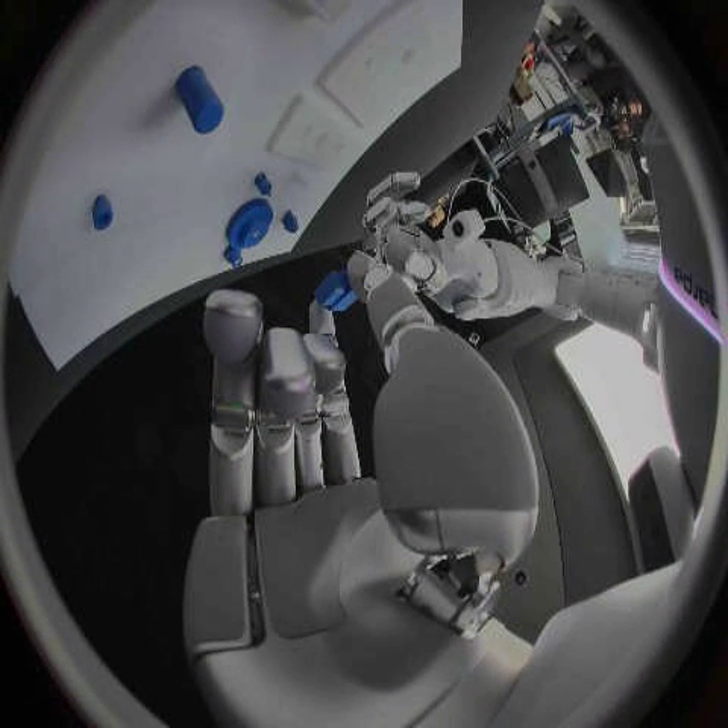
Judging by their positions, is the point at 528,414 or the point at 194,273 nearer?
the point at 194,273

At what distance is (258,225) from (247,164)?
0.228 feet

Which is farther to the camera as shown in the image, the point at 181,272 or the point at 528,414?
the point at 528,414

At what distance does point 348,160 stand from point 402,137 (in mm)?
127

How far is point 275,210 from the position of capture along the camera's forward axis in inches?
8.99

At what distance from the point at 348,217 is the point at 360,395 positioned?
2.242 ft

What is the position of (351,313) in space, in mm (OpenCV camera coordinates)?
(-45, -227, 1136)

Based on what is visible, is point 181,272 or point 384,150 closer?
point 181,272

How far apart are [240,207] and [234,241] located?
0.121ft

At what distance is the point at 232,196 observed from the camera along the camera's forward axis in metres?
0.153

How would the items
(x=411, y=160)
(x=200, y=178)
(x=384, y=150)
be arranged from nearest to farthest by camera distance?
(x=200, y=178) < (x=384, y=150) < (x=411, y=160)

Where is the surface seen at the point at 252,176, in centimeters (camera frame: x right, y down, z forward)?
(-10.5, -14.7, 15.2)

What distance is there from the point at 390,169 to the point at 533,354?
2340 millimetres

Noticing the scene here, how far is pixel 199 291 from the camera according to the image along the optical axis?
23.1 centimetres

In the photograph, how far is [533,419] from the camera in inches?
54.83

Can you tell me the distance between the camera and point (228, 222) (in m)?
0.177

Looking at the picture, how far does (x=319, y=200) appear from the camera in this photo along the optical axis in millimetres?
291

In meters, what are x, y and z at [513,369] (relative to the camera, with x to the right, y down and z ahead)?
(1.751, 0.055, 1.924)

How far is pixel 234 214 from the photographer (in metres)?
0.174

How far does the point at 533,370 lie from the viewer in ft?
5.451

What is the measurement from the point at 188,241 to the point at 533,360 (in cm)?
258.5

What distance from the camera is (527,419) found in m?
1.440

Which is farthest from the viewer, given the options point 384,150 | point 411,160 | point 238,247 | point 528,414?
point 528,414
